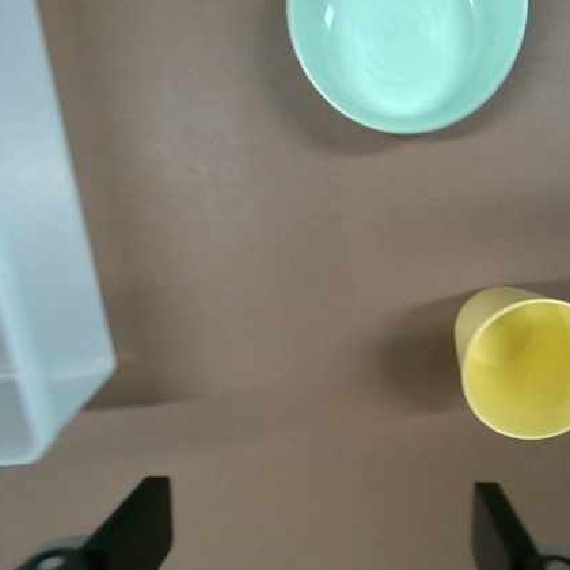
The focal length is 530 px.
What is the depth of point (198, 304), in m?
0.342
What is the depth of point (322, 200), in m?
0.326
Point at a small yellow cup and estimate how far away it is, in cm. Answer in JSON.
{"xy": [534, 354], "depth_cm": 32.9}
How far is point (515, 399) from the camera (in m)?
0.301
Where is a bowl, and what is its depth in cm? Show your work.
Location: (407, 56)
Edge pixels: (297, 57), (515, 57)
Size in pixels = 515 - 297 = 218 px
Actual size ≈ 11.3 cm
Depth = focal length * actual size / size in pixels = 530 * 11.3 / 218 = 27.5 cm
